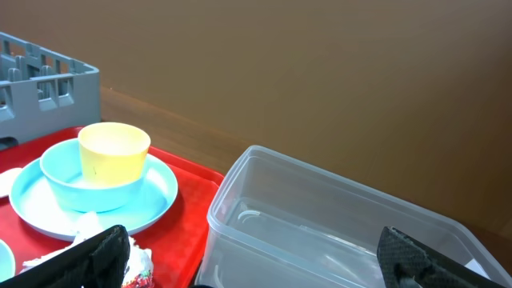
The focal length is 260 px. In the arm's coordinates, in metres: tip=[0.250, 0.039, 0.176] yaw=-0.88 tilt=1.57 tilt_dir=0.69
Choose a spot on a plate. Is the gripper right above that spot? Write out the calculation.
Plate: at (52, 218)
Where the gripper would land: below the image
Gap right in the image ≈ -0.175 m
Gap up in the image ≈ 0.148 m
Image right, in the arm's axes = (cos(yaw), sin(yaw)) = (cos(-0.88), sin(-0.88)) = (0.637, -0.771)
Image up, in the arm's axes = (-sin(yaw), cos(yaw)) = (0.771, 0.637)
Move = gap right · image right + gap up · image up = -0.175 · (0.637, -0.771) + 0.148 · (0.771, 0.637) = (0.003, 0.229) m
New position = tip + move = (0.250, 0.039) + (0.003, 0.229) = (0.253, 0.268) m
Distance to move = √(0.003² + 0.229²) = 0.229 m
Lined up (within 0.02 m)? 0.229 ≥ 0.02, so no
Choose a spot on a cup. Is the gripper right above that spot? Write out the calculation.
Cup: at (114, 142)
Where the gripper would land: below the image
Gap right in the image ≈ -0.141 m
Gap up in the image ≈ 0.203 m
Image right, in the arm's axes = (cos(yaw), sin(yaw)) = (cos(-0.88), sin(-0.88)) = (0.637, -0.771)
Image up, in the arm's axes = (-sin(yaw), cos(yaw)) = (0.771, 0.637)
Move = gap right · image right + gap up · image up = -0.141 · (0.637, -0.771) + 0.203 · (0.771, 0.637) = (0.067, 0.238) m
New position = tip + move = (0.250, 0.039) + (0.067, 0.238) = (0.317, 0.277) m
Distance to move = √(0.067² + 0.238²) = 0.247 m
Lined up (within 0.02 m)? 0.247 ≥ 0.02, so no
